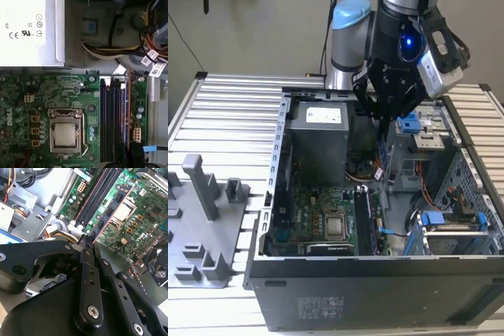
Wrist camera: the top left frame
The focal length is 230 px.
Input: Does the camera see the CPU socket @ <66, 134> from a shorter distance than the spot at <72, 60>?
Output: No
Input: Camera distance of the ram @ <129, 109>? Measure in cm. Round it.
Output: Its depth is about 33 cm.
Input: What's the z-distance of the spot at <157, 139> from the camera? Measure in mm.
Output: Approximately 355 mm.
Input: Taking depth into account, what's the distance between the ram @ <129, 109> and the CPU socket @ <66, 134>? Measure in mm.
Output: approx 99 mm
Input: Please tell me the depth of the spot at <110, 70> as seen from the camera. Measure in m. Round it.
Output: I'd estimate 0.35 m.
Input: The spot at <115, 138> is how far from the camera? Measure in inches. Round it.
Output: Around 13 in.
